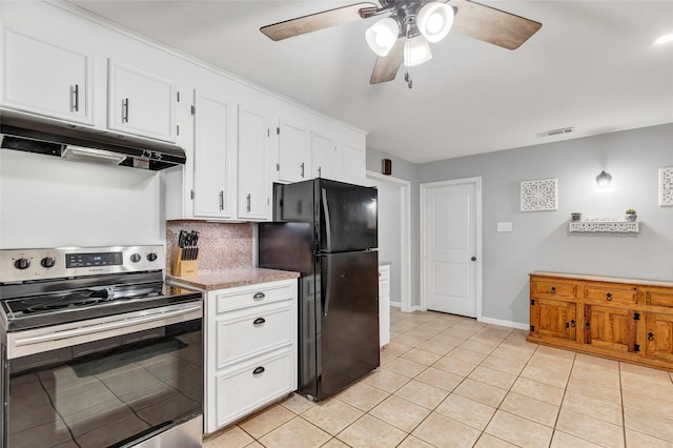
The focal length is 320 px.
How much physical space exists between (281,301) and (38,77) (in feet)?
6.11

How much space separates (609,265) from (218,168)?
14.0ft

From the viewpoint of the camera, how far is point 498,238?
14.7 feet

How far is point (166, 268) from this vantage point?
2318mm

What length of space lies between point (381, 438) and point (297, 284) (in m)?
1.16

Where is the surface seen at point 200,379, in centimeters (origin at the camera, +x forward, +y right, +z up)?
(191, -81, -92)

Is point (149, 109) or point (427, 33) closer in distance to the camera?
point (427, 33)

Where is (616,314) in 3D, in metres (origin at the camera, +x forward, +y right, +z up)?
(3.29, 2.86, -0.93)

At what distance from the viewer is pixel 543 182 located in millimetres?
4113

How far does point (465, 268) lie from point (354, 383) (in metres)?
2.83

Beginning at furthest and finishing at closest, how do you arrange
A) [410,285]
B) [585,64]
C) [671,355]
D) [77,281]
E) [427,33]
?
1. [410,285]
2. [671,355]
3. [585,64]
4. [77,281]
5. [427,33]

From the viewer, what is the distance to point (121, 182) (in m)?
2.12

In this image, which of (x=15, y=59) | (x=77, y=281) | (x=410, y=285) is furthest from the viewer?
(x=410, y=285)

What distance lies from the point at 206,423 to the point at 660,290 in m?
4.08

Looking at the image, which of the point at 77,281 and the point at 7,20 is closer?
the point at 7,20

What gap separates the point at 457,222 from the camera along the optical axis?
491 cm

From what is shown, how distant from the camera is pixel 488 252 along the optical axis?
457 cm

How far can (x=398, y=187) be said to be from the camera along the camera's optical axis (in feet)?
17.4

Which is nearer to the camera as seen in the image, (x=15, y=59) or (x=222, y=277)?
(x=15, y=59)

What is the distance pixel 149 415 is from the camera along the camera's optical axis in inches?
67.2

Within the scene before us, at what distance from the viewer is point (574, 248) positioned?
3.89 m

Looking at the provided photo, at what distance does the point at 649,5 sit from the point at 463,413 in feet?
8.66

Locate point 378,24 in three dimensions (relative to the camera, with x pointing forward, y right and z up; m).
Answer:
(1.37, 0.18, 0.85)
